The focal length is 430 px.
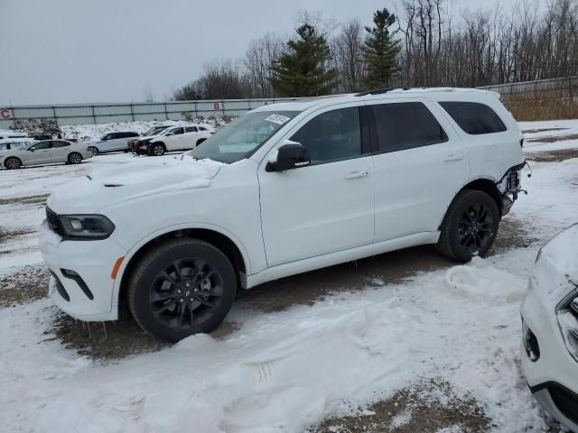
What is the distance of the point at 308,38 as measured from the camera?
164 ft

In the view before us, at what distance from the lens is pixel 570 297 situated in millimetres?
2033

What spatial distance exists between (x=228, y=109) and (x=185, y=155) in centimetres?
4367

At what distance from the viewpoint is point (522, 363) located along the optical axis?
236cm

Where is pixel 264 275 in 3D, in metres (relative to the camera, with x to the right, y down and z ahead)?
(-0.21, 0.51, 3.68)

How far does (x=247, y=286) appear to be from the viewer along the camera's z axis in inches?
144

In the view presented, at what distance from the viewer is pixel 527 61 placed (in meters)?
54.6

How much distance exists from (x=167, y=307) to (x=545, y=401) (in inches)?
99.3

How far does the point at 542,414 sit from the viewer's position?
2.43 meters

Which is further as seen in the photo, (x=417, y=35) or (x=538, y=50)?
(x=417, y=35)

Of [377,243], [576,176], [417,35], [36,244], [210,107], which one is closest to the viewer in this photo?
[377,243]

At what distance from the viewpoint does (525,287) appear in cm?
387

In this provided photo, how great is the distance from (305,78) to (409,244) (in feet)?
155

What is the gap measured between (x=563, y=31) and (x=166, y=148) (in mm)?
46317

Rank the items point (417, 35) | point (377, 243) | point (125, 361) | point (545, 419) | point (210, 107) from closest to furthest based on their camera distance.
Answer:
point (545, 419) → point (125, 361) → point (377, 243) → point (210, 107) → point (417, 35)

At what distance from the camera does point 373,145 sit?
4.16m

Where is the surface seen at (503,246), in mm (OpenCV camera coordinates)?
(2679, 378, 5379)

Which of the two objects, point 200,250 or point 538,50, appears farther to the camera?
point 538,50

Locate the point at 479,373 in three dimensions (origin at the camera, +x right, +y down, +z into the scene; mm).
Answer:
(1256, 1035, 2846)

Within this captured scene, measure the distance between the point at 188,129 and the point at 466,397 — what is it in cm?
2642

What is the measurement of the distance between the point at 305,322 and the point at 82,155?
24.4 metres

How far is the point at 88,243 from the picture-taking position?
3.06m

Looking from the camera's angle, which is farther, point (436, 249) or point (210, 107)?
point (210, 107)
